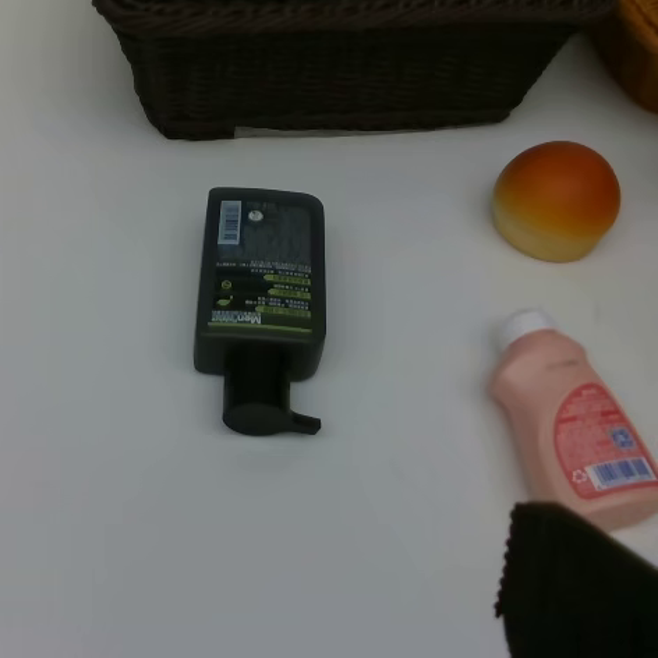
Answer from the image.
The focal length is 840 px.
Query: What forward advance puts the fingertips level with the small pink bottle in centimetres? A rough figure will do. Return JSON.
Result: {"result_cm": 22}
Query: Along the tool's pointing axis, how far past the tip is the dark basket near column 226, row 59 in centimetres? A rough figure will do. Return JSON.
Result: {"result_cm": 39}
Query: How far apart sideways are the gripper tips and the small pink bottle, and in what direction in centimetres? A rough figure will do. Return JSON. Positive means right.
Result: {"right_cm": 16}
